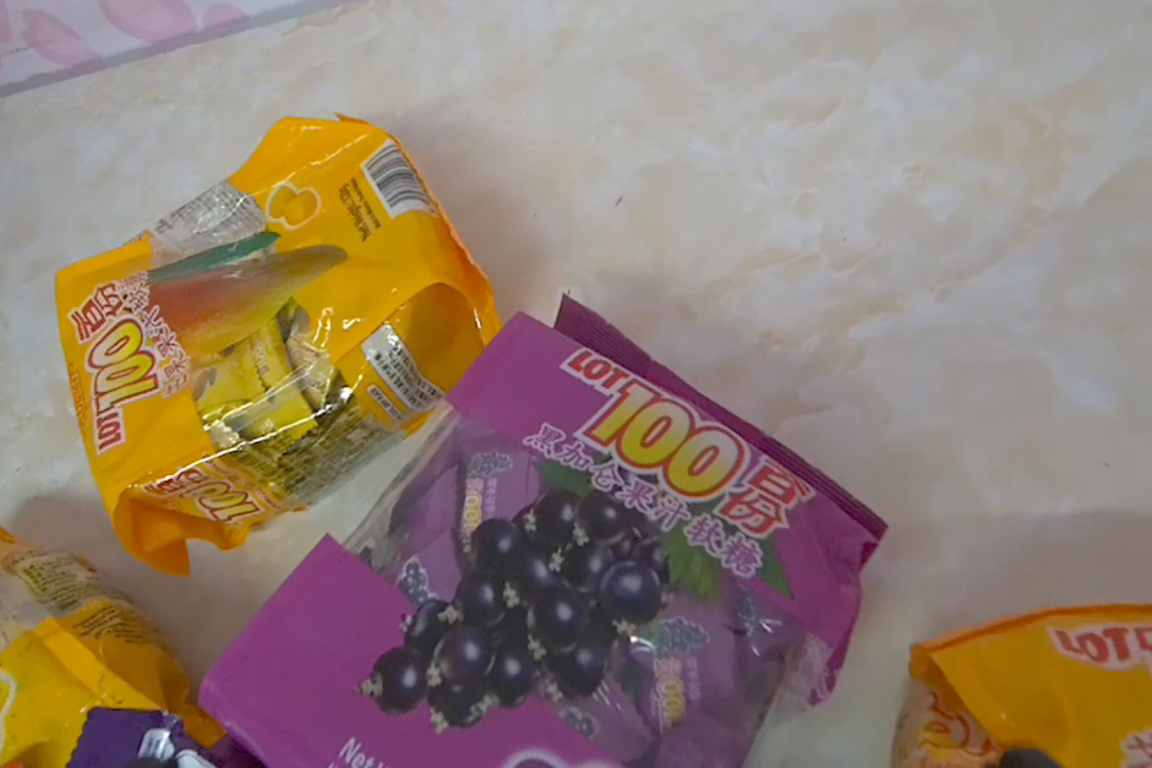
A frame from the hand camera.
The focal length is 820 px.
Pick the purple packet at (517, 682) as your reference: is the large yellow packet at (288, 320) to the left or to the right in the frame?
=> Left.
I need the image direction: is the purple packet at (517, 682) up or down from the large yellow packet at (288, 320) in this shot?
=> Down.
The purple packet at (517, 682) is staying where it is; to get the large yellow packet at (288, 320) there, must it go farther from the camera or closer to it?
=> Closer.
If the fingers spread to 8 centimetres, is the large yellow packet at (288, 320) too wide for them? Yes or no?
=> Yes.
